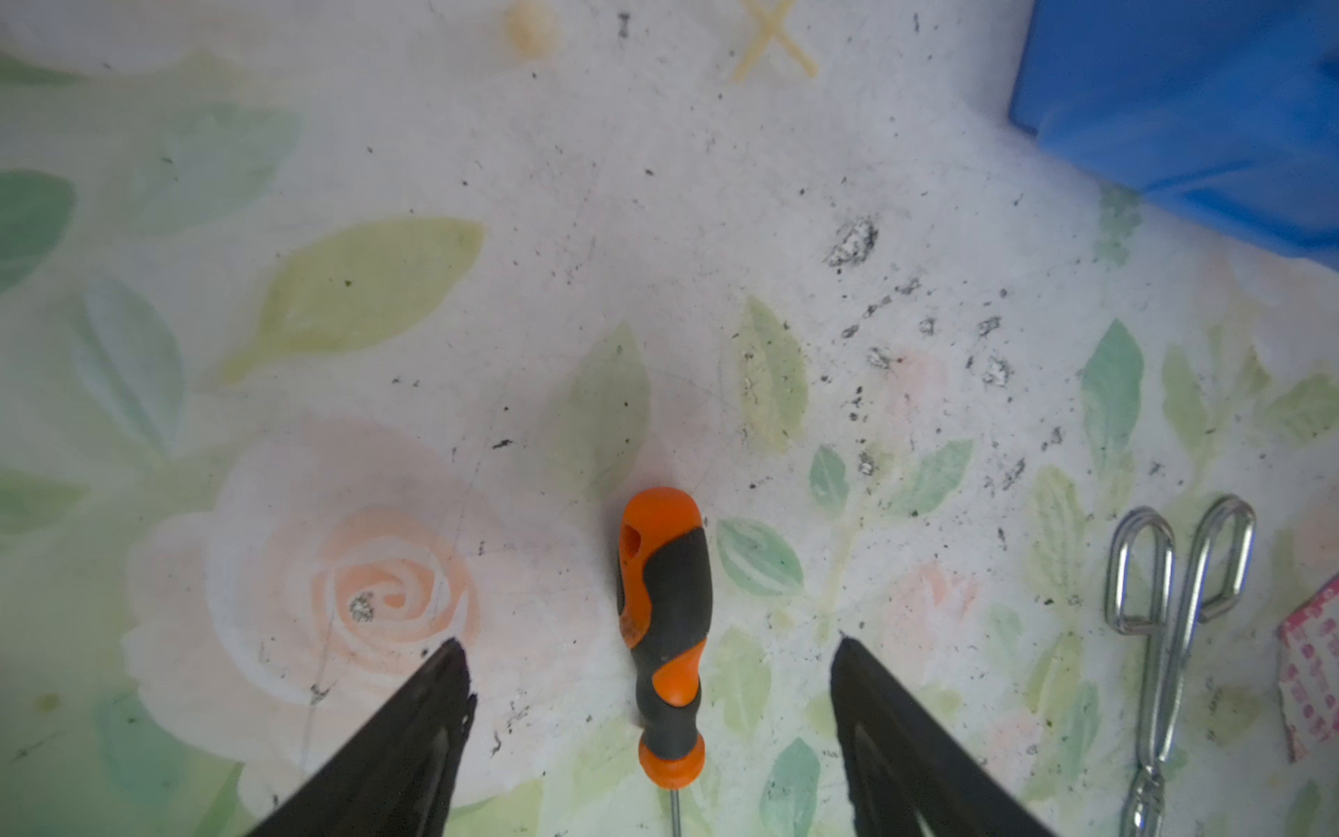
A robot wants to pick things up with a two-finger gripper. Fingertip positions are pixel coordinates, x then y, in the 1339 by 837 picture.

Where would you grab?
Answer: [[579, 637], [729, 612]]

